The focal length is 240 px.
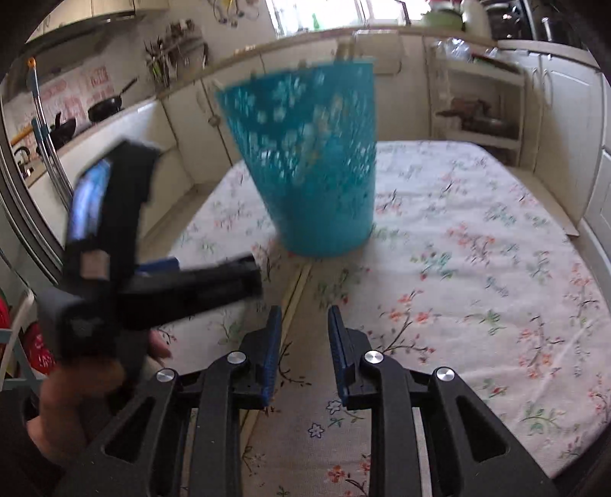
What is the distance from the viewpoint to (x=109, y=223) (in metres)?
0.078

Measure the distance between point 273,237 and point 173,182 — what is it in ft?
4.567

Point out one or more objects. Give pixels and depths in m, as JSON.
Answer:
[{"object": "table", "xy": [477, 237], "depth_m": 0.188}, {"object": "blue basket", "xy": [313, 160], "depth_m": 0.145}]

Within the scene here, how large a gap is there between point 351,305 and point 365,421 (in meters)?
0.087

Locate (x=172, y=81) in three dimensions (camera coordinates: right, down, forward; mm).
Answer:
(-1007, -1328, 1192)

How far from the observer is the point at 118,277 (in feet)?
0.269

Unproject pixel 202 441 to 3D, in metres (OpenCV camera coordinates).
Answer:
(-0.024, 0.043, 0.038)

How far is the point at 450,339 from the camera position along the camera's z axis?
132 millimetres

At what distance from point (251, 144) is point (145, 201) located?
0.082m

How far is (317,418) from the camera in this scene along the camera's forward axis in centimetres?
11.7

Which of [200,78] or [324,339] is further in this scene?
[200,78]

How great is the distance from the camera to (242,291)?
0.444ft

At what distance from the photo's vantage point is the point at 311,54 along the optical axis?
75.7cm

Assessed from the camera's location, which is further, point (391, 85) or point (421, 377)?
point (391, 85)

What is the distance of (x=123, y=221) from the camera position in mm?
86

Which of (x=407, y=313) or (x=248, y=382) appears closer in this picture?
(x=248, y=382)

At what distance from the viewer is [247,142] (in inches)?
5.76

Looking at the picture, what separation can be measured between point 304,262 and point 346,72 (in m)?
0.162
